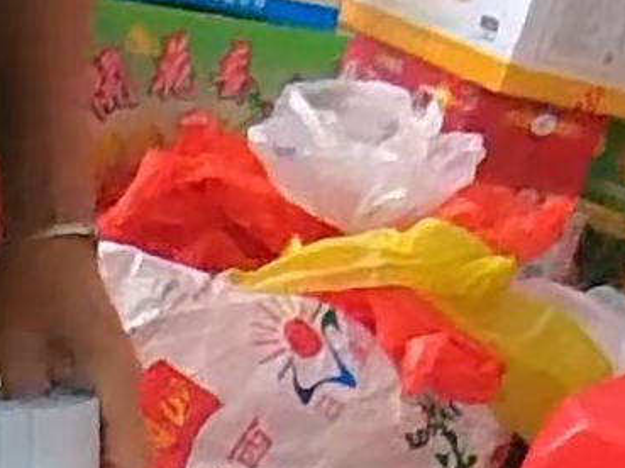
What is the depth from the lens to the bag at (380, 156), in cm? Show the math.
Edge pixels: (250, 150), (485, 150)
Real size across the line of sight ≈ 23.7 cm
Apparent size = 485 - 250 = 235 px
Focal length ≈ 1140 px
Distance from the camera = focal length × real size / apparent size = 1140 × 23.7 / 235 = 115.0 cm
